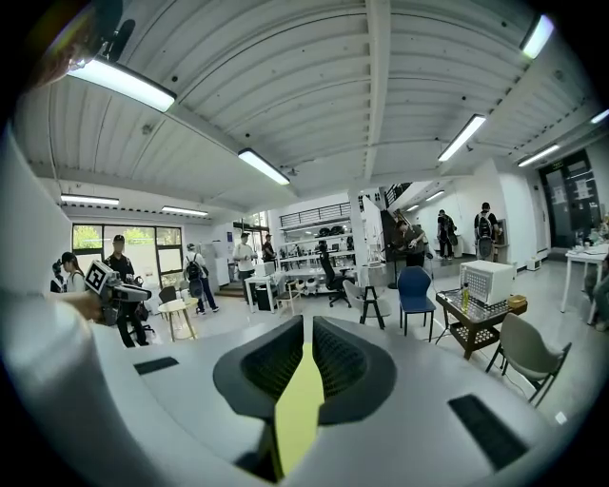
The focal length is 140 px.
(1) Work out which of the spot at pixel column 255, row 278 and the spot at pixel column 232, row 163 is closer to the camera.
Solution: spot at pixel column 232, row 163
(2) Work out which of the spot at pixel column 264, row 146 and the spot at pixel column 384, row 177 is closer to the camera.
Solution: spot at pixel column 264, row 146
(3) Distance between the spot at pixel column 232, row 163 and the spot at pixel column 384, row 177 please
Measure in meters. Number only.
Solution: 4.67
